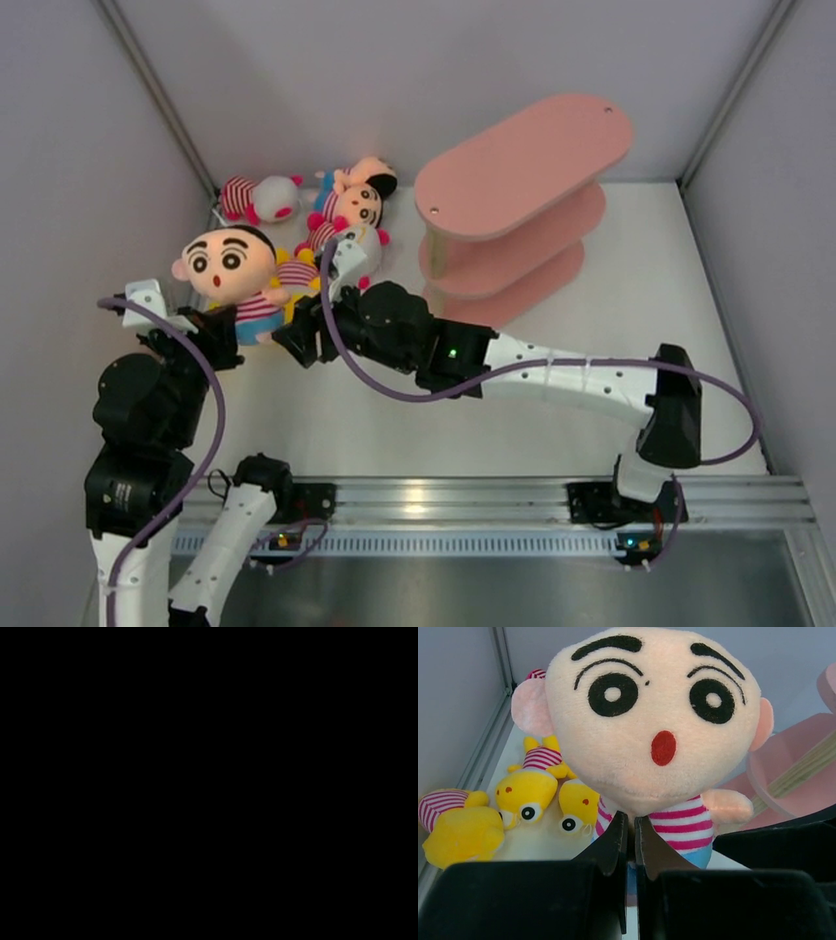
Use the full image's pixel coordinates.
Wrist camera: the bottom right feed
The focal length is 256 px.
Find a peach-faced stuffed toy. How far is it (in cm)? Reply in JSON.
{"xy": [653, 725], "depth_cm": 10.6}
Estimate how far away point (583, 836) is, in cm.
51.2
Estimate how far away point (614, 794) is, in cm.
11.4
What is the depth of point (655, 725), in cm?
10.6
